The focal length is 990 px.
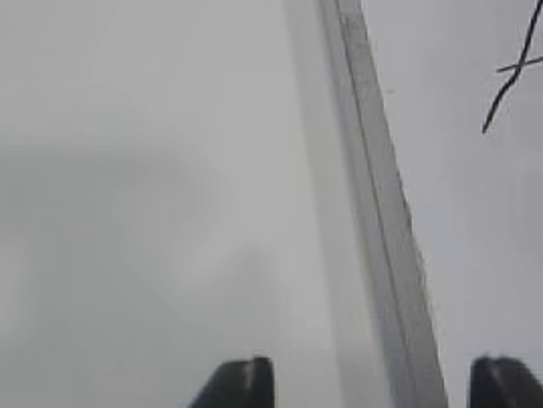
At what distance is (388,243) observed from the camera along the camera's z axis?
1.308ft

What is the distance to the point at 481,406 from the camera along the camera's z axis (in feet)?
0.34

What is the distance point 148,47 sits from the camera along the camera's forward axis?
1.583ft

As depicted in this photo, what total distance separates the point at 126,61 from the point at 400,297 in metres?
0.18

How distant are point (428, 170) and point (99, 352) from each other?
5.97 inches

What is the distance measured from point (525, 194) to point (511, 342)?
6.8 centimetres

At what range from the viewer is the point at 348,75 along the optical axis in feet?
1.49

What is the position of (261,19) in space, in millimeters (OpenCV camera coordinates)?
(-5, -91, 487)

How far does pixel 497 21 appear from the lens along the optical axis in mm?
460

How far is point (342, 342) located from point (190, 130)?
12.8 centimetres

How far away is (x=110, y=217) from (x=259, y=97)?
89 mm

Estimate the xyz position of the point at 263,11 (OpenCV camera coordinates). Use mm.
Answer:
(-4, -96, 491)

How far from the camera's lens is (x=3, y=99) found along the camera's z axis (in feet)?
1.54

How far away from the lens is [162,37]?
0.48 meters

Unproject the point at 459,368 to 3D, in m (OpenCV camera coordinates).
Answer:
(0.069, 0.060, 0.363)

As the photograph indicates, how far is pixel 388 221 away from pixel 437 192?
0.02 m

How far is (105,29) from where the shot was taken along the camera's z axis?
0.49 m

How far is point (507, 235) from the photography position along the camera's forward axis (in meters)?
0.39
